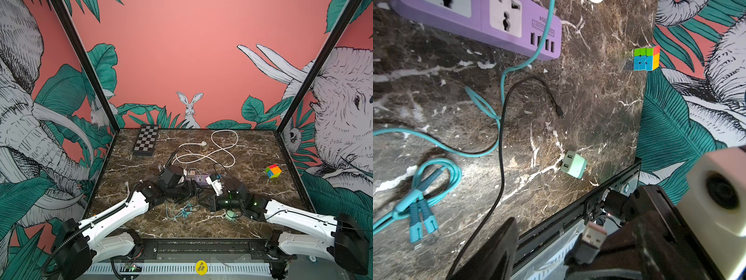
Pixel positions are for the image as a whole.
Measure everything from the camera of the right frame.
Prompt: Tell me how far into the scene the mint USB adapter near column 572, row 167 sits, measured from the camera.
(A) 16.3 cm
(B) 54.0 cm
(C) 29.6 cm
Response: C

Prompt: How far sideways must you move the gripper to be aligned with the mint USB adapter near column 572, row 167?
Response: left by 0.3 cm

